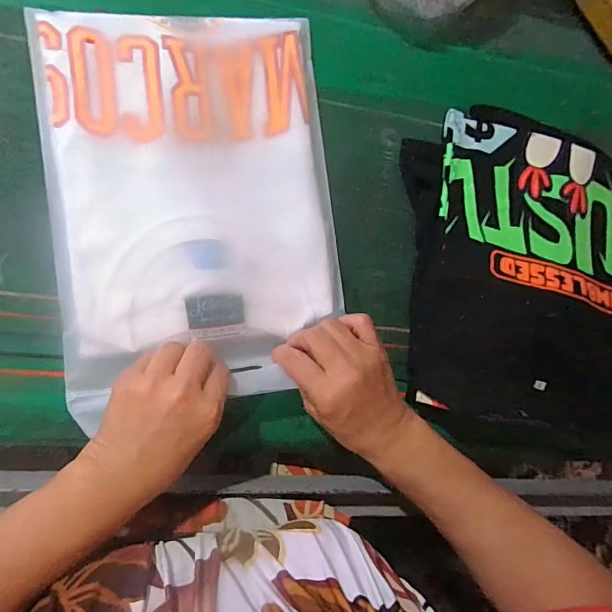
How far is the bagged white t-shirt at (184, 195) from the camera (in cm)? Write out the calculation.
Opposite edges: (46, 10), (92, 436)
True size ≈ 36.7 cm
Apparent size = √((92 - 46)² + (436 - 10)²) = 428 px
Focal length ≈ 420 px
Depth = focal length · true size / apparent size = 420 · 36.7 / 428 = 36.0 cm
